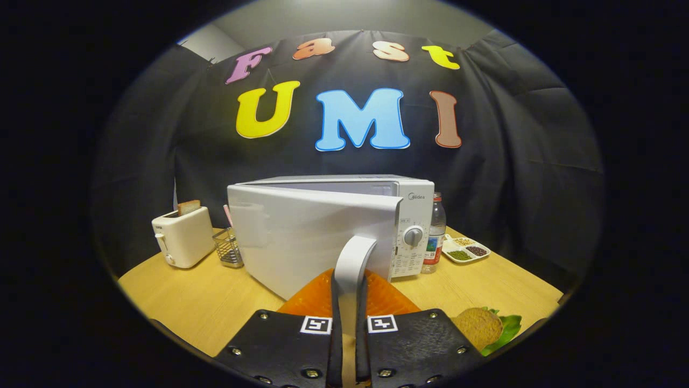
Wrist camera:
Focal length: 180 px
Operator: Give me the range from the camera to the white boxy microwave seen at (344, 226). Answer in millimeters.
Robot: Close to 134 millimeters.
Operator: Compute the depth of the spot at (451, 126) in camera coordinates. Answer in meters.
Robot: It's roughly 0.584 meters from the lens.
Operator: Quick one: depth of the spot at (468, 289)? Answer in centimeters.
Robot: The spot at (468, 289) sits about 25.7 centimeters away.
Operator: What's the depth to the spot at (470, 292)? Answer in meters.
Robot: About 0.244 meters from the camera.
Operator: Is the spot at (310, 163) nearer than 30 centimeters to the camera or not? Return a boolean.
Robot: false
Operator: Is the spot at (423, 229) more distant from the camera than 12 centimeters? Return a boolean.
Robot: true
